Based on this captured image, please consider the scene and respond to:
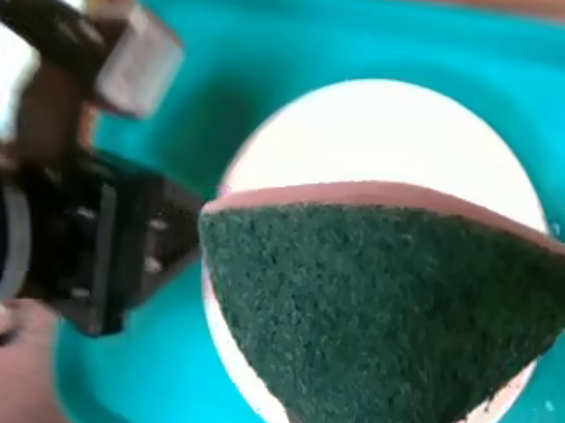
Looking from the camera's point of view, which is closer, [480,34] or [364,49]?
[480,34]

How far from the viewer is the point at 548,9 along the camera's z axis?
25.2 centimetres

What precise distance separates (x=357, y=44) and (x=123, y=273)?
0.169 m

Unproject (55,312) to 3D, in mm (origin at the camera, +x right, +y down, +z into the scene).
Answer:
(-93, 42, 248)

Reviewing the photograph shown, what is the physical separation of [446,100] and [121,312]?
173 mm

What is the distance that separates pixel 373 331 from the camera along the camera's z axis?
7.6 centimetres

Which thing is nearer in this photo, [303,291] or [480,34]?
[303,291]

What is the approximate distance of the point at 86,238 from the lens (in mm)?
234

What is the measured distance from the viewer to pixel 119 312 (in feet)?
0.768

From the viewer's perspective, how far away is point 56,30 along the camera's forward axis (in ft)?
0.779

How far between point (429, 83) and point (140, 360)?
0.843 ft

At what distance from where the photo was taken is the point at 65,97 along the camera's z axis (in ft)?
0.784

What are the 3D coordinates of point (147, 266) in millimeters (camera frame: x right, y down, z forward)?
(-60, 26, 270)

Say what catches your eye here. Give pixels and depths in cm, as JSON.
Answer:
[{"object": "sponge", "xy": [390, 320], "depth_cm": 7.5}]

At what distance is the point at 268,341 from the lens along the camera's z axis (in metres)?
0.082

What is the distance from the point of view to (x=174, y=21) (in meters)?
0.379

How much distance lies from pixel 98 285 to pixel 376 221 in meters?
0.176

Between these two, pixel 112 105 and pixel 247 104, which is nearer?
pixel 112 105
